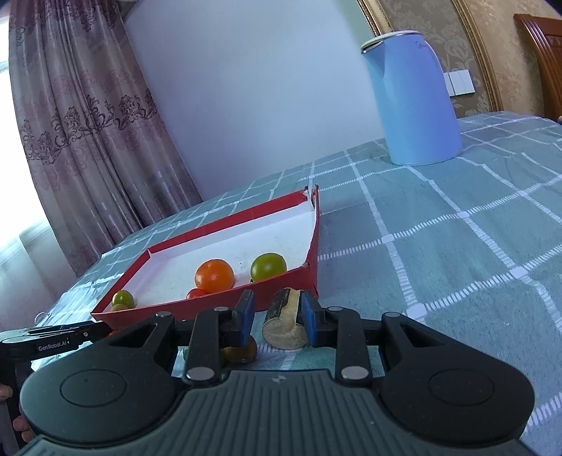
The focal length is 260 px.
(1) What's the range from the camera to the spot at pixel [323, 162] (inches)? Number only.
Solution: 25.3
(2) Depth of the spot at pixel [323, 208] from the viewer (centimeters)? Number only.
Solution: 37.6
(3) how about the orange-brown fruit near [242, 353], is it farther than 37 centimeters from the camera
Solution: no
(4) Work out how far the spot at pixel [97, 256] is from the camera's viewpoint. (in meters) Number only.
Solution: 1.016
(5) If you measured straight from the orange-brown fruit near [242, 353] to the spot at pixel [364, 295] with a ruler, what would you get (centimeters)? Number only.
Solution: 10.1
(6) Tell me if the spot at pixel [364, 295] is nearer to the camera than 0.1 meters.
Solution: no
